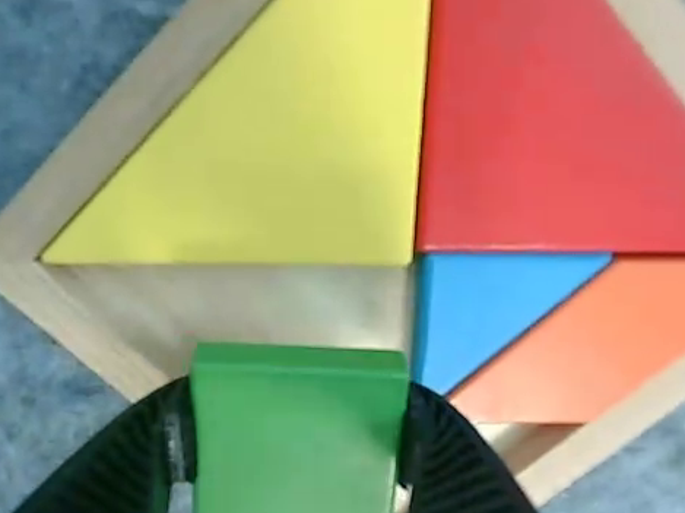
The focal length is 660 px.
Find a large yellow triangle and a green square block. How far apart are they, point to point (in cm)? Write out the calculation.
Large yellow triangle: at (285, 161), depth ≈ 11.7 cm
Green square block: at (298, 424), depth ≈ 11.2 cm
Offset across the image ≈ 4.6 cm
Depth offset = 11.7 − 11.2 = 0.5 cm
Distance = √(offset across the image² + depth offset²) = √(4.6² + 0.5²) = 4.6 cm
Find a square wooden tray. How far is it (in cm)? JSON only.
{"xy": [132, 322], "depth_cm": 13.9}
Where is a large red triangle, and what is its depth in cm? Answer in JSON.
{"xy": [564, 146], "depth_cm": 11.5}
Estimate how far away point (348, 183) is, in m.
0.12
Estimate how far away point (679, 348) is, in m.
0.13
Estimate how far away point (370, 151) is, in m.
0.12
